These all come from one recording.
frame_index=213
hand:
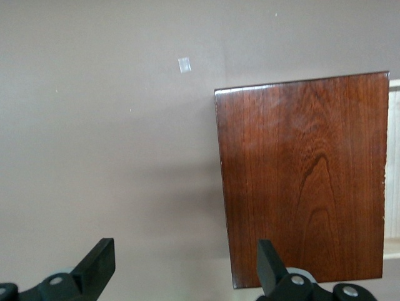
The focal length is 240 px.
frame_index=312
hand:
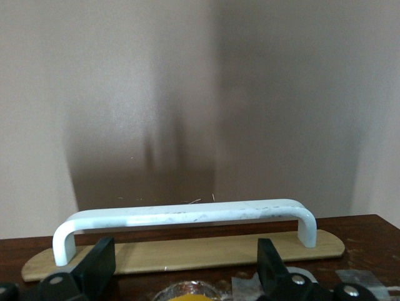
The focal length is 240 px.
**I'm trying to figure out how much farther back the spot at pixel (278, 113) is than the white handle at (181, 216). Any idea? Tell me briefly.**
Around 13.3 cm, I think.

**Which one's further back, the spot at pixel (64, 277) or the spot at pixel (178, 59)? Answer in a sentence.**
I'd go with the spot at pixel (178, 59).

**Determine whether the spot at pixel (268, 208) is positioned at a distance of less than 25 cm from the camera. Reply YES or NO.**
YES.

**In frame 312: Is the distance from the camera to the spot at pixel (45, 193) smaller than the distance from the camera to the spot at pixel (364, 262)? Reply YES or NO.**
NO.

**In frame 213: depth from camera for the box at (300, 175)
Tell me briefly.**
38.0 cm.

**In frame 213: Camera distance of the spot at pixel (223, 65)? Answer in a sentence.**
Its depth is about 55.1 cm.

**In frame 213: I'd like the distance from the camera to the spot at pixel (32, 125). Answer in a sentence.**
It's roughly 59.3 cm from the lens.

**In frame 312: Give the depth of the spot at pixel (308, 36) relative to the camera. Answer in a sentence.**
The spot at pixel (308, 36) sits about 26.0 cm away.

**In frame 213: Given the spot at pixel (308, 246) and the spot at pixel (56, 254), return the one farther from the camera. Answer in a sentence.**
It's the spot at pixel (56, 254).

